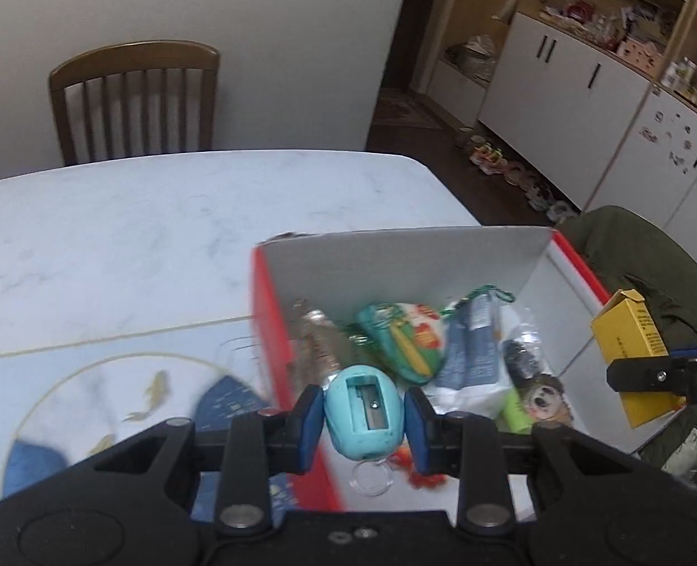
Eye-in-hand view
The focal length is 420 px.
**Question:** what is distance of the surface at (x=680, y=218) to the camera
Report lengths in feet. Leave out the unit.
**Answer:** 4.5

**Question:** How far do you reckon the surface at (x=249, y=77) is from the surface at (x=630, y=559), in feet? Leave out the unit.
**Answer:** 4.2

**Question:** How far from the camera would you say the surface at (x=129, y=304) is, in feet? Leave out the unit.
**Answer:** 1.1

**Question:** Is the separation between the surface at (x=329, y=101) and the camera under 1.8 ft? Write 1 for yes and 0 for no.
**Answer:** 0

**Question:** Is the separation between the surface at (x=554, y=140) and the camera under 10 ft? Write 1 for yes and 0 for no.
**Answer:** 1

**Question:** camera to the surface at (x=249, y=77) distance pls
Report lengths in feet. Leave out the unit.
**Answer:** 3.6

